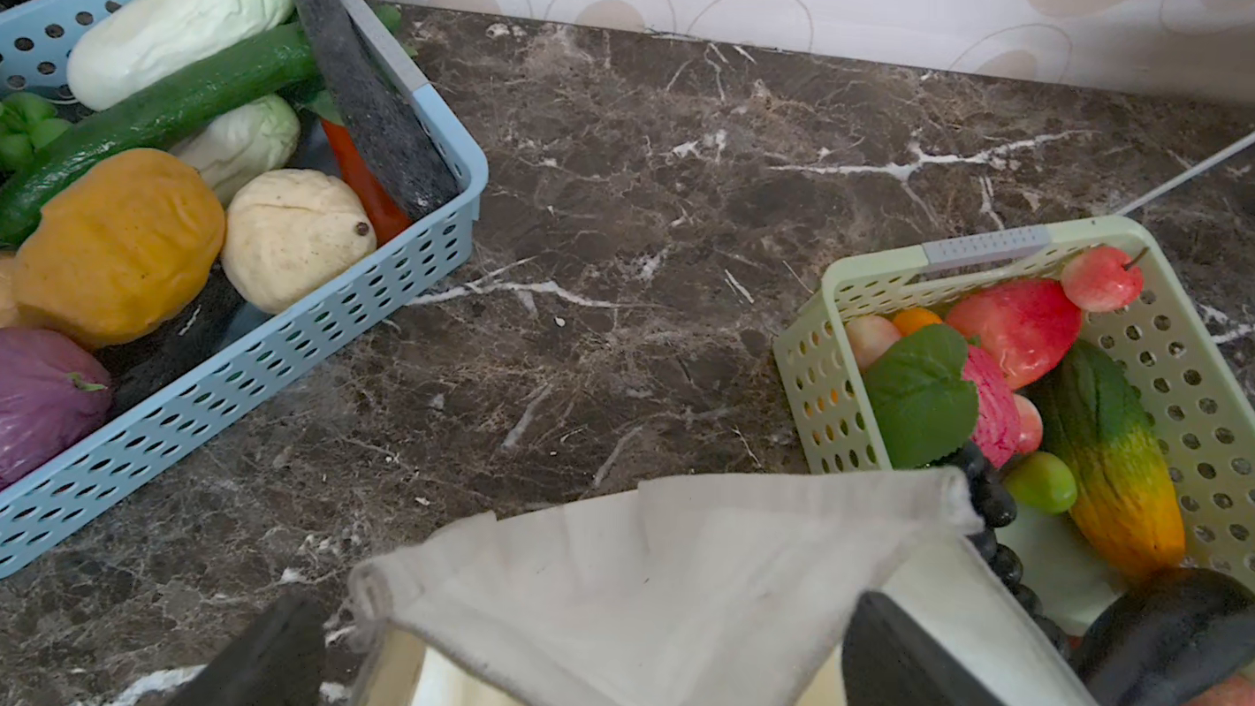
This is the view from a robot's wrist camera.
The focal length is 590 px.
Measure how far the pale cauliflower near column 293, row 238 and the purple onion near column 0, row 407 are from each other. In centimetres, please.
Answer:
11.5 centimetres
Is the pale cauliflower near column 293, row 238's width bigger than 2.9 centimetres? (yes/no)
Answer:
Yes
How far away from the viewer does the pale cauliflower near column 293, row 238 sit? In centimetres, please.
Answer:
27.5 centimetres
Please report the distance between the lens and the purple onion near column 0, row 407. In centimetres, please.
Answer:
20.8 centimetres
